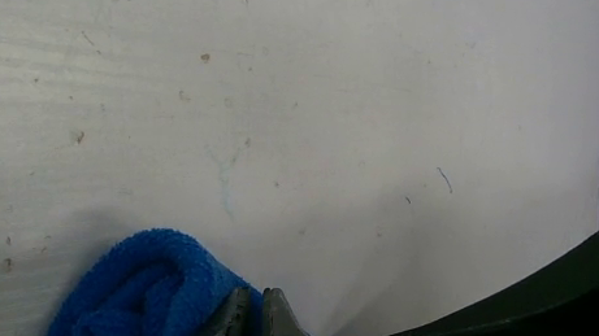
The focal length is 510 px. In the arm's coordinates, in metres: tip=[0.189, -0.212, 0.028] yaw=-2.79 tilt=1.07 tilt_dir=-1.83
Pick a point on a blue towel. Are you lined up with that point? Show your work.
Blue towel: pixel (156, 286)
Where the gripper would land if it went straight down: (206, 286)
Error right in the picture ≈ -0.030 m
Error up in the picture ≈ 0.007 m
Picture right, in the arm's axes = (cos(yaw), sin(yaw)) = (cos(-2.79), sin(-2.79)) = (-0.939, -0.344)
Picture up, in the arm's axes = (-sin(yaw), cos(yaw)) = (0.344, -0.939)
Move = error right × picture right + error up × picture up = -0.030 × (-0.939, -0.344) + 0.007 × (0.344, -0.939) = (0.031, 0.004) m
Goal = tip + move = (0.189, -0.212) + (0.031, 0.004) = (0.220, -0.208) m
Distance to move = √(0.031² + 0.004²) = 0.031 m
Lined up (within 0.02 m)? 0.031 ≥ 0.02, so no
